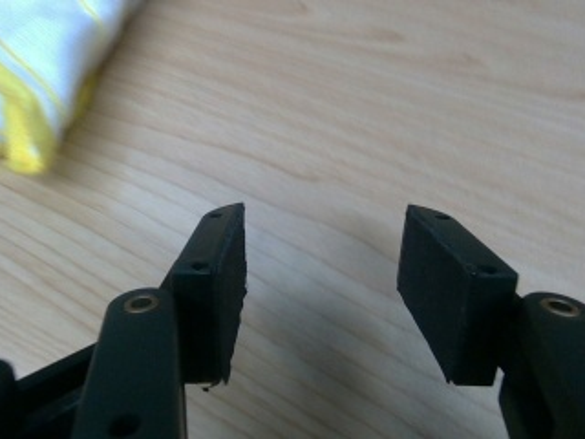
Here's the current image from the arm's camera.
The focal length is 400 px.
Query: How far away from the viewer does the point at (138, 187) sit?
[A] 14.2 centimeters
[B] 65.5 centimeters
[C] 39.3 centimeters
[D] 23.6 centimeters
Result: [A]
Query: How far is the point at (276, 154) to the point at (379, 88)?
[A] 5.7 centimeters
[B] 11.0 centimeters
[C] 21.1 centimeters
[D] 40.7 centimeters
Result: [A]
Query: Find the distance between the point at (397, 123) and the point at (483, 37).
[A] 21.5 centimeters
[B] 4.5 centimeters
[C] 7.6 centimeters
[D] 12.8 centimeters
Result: [C]
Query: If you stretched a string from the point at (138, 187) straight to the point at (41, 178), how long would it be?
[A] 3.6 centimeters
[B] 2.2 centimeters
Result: [A]
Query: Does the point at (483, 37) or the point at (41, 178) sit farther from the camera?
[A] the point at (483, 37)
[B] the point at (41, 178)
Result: [A]
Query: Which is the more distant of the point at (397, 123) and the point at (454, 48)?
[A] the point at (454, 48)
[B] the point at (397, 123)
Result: [A]
